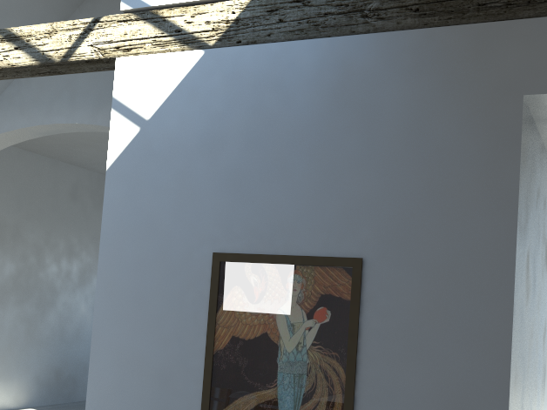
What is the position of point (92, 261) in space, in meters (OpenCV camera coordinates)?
(-2.33, 0.73, 9.87)

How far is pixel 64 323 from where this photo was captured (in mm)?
9366

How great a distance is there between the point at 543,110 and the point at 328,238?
1067mm

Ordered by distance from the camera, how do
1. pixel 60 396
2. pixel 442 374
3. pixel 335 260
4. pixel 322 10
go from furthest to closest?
pixel 60 396 > pixel 322 10 > pixel 335 260 > pixel 442 374

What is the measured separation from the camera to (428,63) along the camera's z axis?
11.0 feet

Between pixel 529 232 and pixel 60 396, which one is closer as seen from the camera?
pixel 529 232

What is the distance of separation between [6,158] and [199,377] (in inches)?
225

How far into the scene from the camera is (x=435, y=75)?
3.35 m

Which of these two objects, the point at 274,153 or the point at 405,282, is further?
the point at 274,153

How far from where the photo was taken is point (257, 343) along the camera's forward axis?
349 centimetres

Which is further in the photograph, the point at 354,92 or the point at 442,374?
the point at 354,92

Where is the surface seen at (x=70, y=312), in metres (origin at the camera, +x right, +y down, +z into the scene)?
(-2.52, 1.33, 9.47)

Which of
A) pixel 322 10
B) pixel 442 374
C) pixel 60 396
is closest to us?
pixel 442 374

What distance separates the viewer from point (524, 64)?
10.5 ft

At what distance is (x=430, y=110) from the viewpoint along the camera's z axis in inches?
131

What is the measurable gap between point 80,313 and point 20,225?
155 centimetres

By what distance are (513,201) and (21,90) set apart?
13.8 feet

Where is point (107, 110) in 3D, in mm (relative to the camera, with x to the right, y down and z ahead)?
(-1209, -689, 5640)

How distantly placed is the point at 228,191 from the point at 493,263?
4.14 feet

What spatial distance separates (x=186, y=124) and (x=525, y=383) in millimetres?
2011

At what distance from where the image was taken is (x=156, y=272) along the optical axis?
377 centimetres

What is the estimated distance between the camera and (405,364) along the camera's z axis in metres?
3.20

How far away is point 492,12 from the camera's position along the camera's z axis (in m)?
3.30
